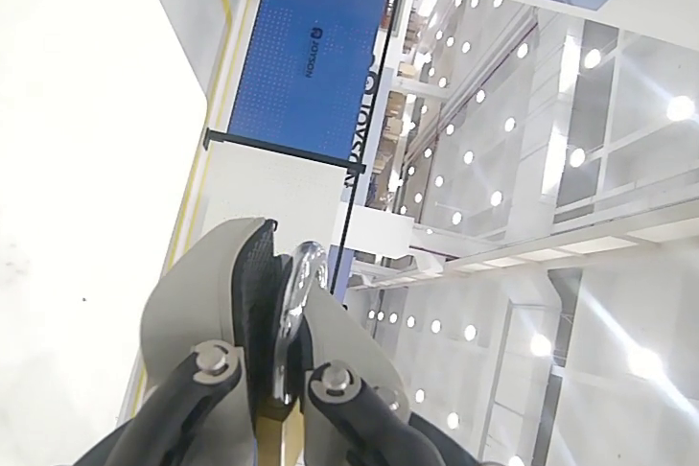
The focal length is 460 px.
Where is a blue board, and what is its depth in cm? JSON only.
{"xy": [320, 13], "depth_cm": 344.0}
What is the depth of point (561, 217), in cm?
734.2
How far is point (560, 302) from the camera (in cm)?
738.4
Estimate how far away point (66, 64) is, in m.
0.341
